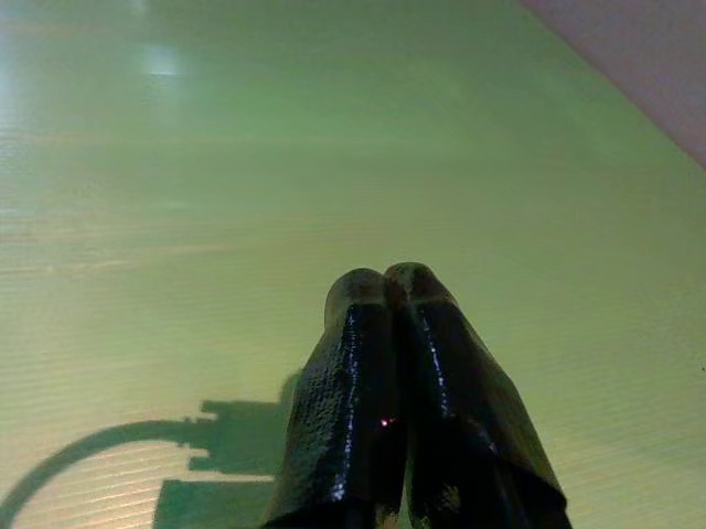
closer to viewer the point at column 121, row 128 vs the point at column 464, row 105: point at column 121, row 128
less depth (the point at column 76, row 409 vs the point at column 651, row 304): point at column 76, row 409
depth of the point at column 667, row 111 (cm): 34
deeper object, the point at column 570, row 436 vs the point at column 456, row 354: point at column 570, row 436
